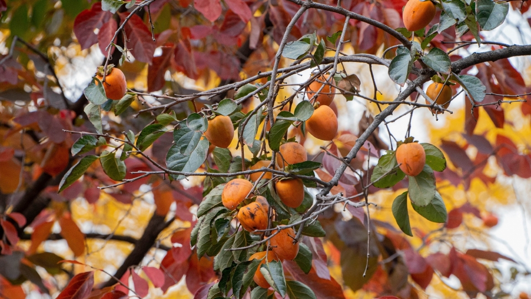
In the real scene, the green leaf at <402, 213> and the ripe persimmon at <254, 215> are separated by 12.8 inches, point to point.
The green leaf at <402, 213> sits 48.2 inches from the camera.
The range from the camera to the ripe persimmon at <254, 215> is 41.4 inches.
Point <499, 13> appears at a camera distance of 43.8 inches.
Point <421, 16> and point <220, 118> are 15.6 inches apart.
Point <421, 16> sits 45.5 inches from the camera.
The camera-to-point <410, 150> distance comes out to 44.1 inches.
